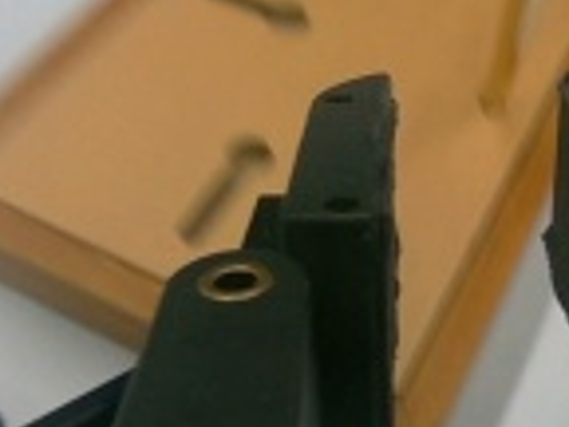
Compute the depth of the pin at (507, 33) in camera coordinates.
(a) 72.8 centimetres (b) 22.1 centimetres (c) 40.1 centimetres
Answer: (b) 22.1 centimetres
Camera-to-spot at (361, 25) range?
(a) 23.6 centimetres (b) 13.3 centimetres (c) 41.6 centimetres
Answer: (a) 23.6 centimetres
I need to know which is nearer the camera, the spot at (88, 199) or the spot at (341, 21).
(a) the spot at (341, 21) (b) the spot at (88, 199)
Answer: (b) the spot at (88, 199)
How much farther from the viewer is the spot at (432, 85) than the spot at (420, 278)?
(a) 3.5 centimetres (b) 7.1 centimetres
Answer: (a) 3.5 centimetres
